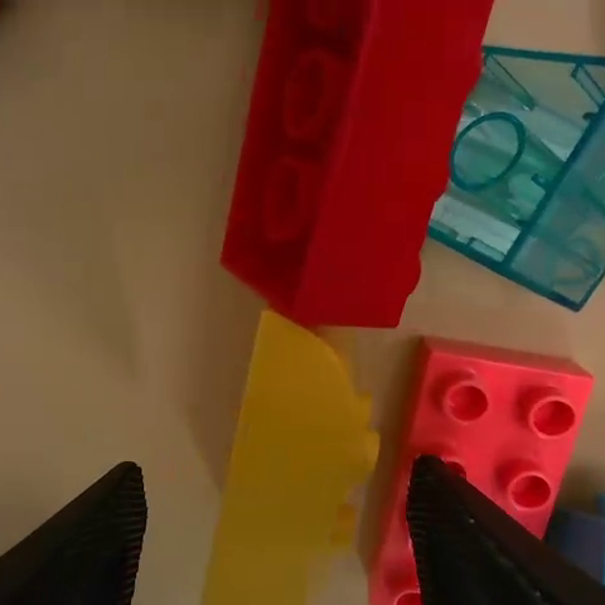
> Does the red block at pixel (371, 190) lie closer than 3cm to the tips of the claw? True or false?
False
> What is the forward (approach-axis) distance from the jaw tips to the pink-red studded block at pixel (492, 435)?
0.5cm
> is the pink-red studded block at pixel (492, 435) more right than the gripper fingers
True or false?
True
